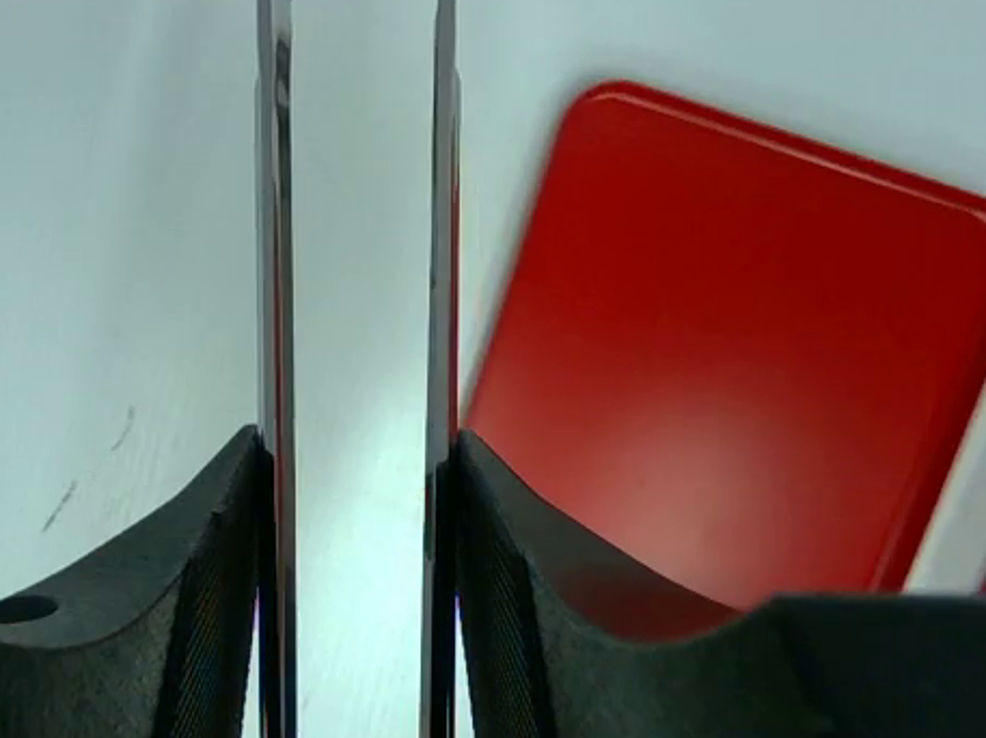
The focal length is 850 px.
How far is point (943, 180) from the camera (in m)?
0.321
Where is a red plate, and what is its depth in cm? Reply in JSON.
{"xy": [754, 316], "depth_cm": 32.6}
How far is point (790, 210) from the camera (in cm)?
32.2
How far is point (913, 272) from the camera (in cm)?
32.4
